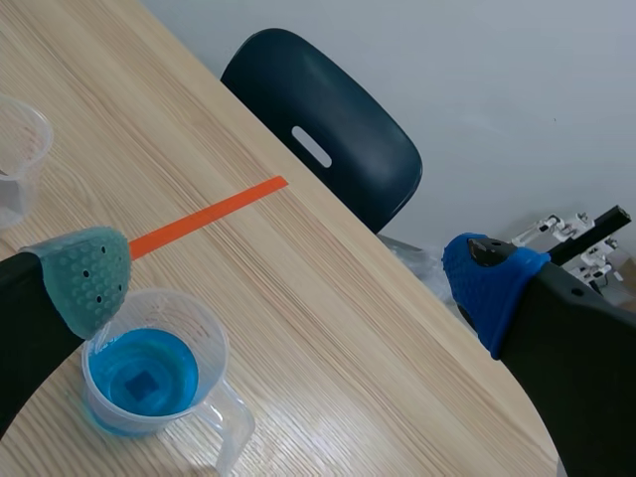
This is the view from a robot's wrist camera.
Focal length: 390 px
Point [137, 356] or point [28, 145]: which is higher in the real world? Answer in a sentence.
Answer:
Point [28, 145] is higher.
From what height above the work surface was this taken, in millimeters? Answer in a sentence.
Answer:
It's 353 mm up.
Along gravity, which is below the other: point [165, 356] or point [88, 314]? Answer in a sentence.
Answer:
It's point [165, 356].
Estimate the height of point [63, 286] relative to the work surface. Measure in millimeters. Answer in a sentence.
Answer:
Its height is 258 mm.
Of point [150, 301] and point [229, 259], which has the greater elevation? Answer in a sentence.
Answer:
It's point [150, 301].
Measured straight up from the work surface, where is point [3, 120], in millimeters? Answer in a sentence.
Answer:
Its height is 62 mm.
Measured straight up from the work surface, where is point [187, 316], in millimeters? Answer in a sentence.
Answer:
Its height is 71 mm.
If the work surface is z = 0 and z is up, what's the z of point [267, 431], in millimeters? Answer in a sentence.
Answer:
Its height is 0 mm.
